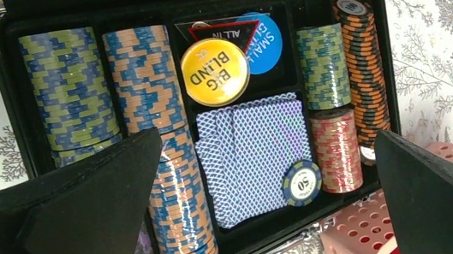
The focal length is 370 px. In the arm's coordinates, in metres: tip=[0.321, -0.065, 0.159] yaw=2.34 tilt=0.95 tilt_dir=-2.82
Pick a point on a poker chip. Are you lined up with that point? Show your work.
Poker chip: pixel (303, 180)
Where the gripper would land, going straight down: (184, 114)
Offset right in the image ~ 0.106 m
Offset up in the image ~ -0.064 m
Image right, in the arm's axes = (cos(yaw), sin(yaw)) = (cos(2.34), sin(2.34)) = (-0.696, 0.718)
Image up, in the arm's axes = (-sin(yaw), cos(yaw)) = (-0.718, -0.696)
Move = offset right * image right + offset up * image up = 0.106 * (-0.696, 0.718) + (-0.064) * (-0.718, -0.696) = (-0.028, 0.121) m
Goal = tip + move = (0.321, -0.065) + (-0.028, 0.121) = (0.293, 0.056) m
Distance to move = sqrt((-0.028)**2 + 0.121**2) = 0.124 m
Lined up (within 0.02 m)? 0.124 >= 0.02, so no
